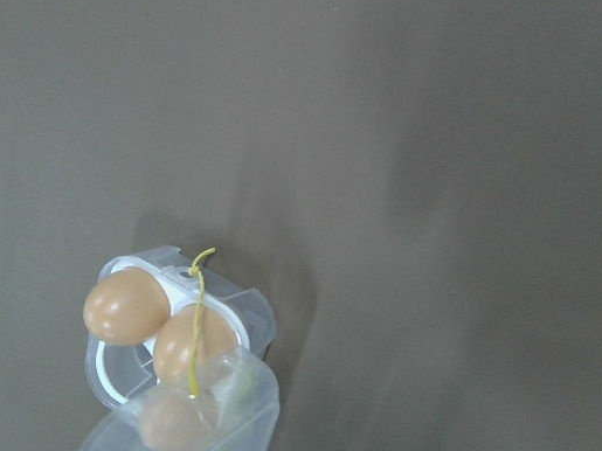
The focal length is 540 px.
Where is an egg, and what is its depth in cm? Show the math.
Pixel: (126, 307)
Opposite edges: (87, 327), (163, 290)
Size in the image = sqrt((163 - 87)^2 + (327 - 290)^2) = 85 px
True size ≈ 4.4 cm
Distance = focal length * true size / size in the image = 540 * 4.4 / 85 = 28.0 cm
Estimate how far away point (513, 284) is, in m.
0.231
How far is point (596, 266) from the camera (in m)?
0.213
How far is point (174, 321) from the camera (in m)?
0.275
